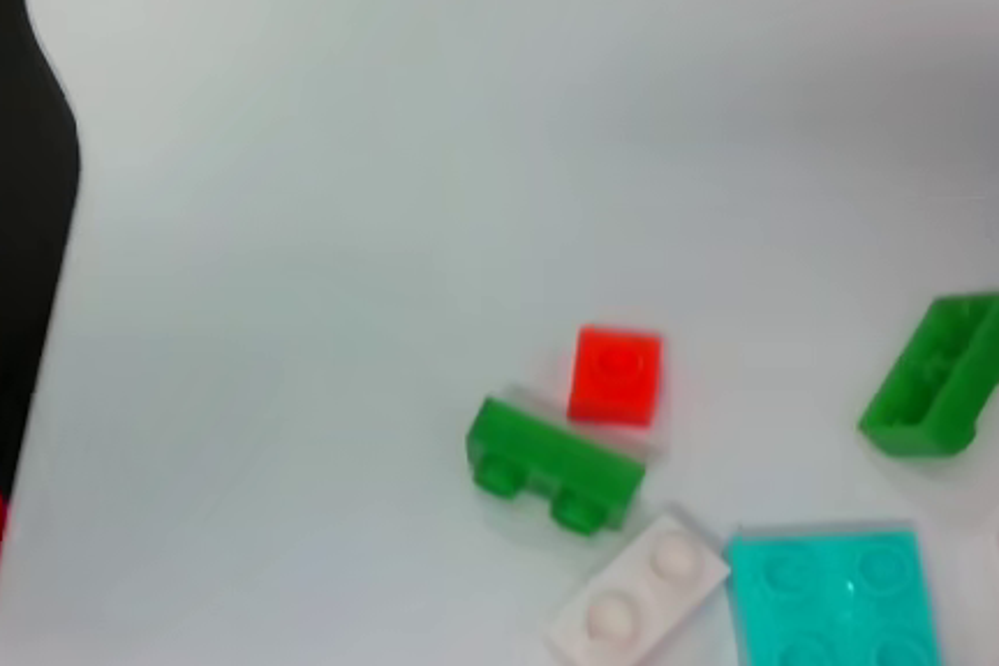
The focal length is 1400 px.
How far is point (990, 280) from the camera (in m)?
0.274
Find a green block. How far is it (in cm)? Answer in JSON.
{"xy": [958, 354], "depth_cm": 25.6}
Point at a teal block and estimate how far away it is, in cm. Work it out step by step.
Position in the image: (835, 623)
Opposite edges: (737, 632), (931, 623)
Size in pixels = sqrt((931 - 737)^2 + (632 - 623)^2) = 194 px
Physical size ≈ 3.3 cm
Distance = focal length * physical size / size in pixels = 1400 * 3.3 / 194 = 23.8 cm
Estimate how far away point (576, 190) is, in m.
0.293
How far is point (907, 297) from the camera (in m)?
0.275
